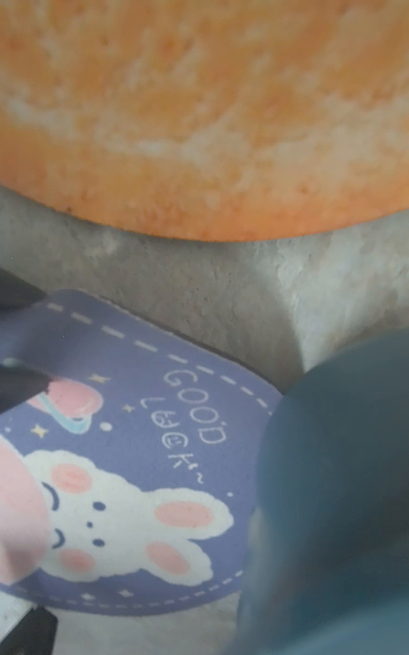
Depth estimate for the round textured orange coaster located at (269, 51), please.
6.4 cm
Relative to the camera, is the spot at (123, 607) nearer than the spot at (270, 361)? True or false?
false
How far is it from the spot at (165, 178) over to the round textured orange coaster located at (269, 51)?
3.0 cm
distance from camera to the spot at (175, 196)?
7.6 cm
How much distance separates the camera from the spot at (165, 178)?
7.5 cm
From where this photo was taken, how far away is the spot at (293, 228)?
7.4 cm
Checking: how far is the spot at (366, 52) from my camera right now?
6.2 cm
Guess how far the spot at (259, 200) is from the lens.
7.4 cm
